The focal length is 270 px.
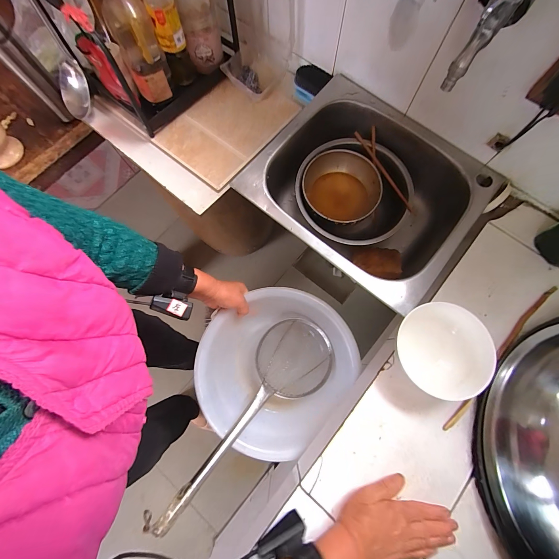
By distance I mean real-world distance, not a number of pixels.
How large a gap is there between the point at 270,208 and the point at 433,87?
391mm

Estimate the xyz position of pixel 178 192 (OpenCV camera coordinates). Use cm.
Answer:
(-21.8, -18.8, 57.7)

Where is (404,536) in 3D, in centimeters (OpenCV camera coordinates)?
(17.1, 35.2, 36.6)

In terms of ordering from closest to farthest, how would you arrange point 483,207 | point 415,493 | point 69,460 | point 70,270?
point 69,460, point 70,270, point 415,493, point 483,207

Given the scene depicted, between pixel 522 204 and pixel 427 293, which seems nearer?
pixel 427 293

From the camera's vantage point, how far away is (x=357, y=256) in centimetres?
60.6

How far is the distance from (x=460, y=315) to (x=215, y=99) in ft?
2.285

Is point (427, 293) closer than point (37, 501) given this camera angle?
No

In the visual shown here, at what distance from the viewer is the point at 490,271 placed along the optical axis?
51.4 cm

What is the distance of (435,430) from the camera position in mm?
435

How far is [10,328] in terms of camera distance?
14.9 cm

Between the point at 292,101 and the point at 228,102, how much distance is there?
15.5cm

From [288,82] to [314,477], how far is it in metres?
0.820

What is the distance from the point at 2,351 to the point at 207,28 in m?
0.723

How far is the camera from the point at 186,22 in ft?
1.851

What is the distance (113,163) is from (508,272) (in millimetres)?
1517

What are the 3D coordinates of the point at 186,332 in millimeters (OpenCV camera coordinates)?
(-349, 201, 1005)

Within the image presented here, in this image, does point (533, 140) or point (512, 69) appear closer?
point (512, 69)

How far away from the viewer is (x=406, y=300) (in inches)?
18.89

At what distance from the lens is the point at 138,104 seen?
553 millimetres

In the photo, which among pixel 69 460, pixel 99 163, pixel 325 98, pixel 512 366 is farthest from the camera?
pixel 99 163

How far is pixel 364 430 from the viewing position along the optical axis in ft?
1.429

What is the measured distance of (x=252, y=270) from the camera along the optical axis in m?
1.329
